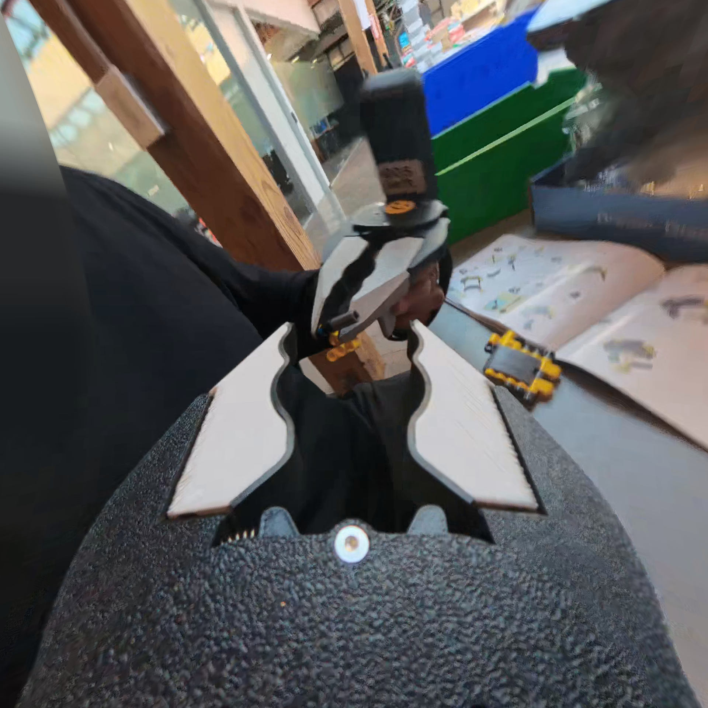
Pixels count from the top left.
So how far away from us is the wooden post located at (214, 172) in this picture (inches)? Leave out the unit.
28.2

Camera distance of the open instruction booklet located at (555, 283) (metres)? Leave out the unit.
0.279

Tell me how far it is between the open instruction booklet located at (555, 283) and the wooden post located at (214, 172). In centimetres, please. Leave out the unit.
77.9

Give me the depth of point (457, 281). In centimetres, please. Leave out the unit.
37.0

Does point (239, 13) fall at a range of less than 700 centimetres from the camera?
Yes.

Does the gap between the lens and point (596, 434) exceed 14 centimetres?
Yes.

